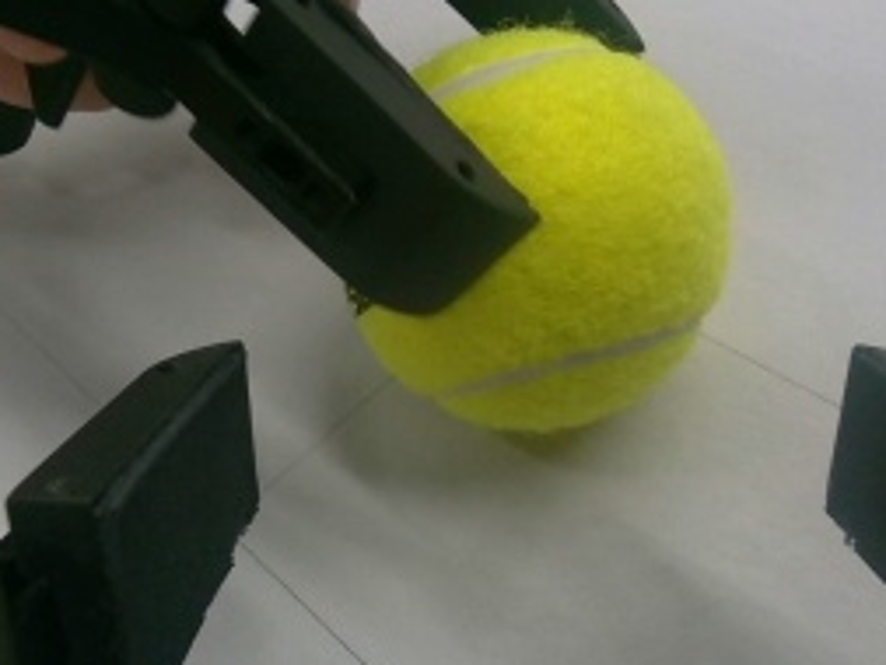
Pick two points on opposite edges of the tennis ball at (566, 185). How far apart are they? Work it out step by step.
Physical size ≈ 6.0 cm
Opposite edges: (509, 428), (600, 43)
Size in pixels = √((600 - 509)² + (428 - 43)²) = 396 px
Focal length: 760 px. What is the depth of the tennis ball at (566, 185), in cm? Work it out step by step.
Distance from the camera = focal length × physical size / size in pixels = 760 × 6.0 / 396 = 11.5 cm
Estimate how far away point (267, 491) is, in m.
0.142
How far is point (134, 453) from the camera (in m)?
0.072
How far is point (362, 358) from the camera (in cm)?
16.1
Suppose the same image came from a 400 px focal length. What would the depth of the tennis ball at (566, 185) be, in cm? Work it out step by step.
Distance from the camera = focal length × physical size / size in pixels = 400 × 6.0 / 396 = 6.1 cm
